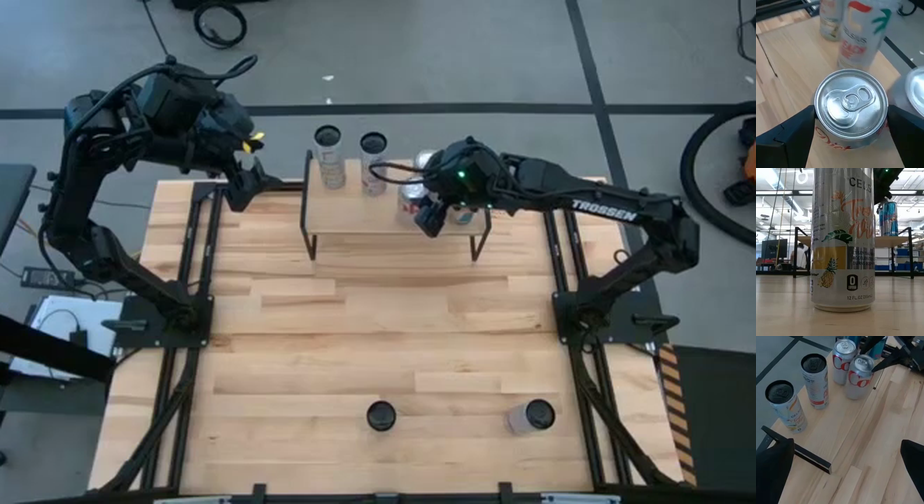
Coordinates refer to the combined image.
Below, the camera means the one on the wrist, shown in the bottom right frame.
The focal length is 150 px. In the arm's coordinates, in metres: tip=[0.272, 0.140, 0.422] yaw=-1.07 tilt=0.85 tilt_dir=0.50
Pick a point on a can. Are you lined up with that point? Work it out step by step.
Can: at (860, 375)
Going straight down, the gripper lands at: (840, 491)
Offset right in the image ≈ 0.044 m
Offset up in the image ≈ 0.240 m
Image right, in the arm's axes = (cos(yaw), sin(yaw)) = (cos(-1.07), sin(-1.07)) = (0.480, -0.877)
Image up, in the arm's axes = (-sin(yaw), cos(yaw)) = (0.877, 0.480)
Move = offset right × image right + offset up × image up = 0.044 × (0.480, -0.877) + 0.240 × (0.877, 0.480) = (0.232, 0.077) m
Target = tip + move = (0.272, 0.140) + (0.232, 0.077) = (0.504, 0.217) m
Length of the move = √(0.232² + 0.077²) = 0.244 m
Lined up (within 0.02 m)? 0.244 ≥ 0.02, so no
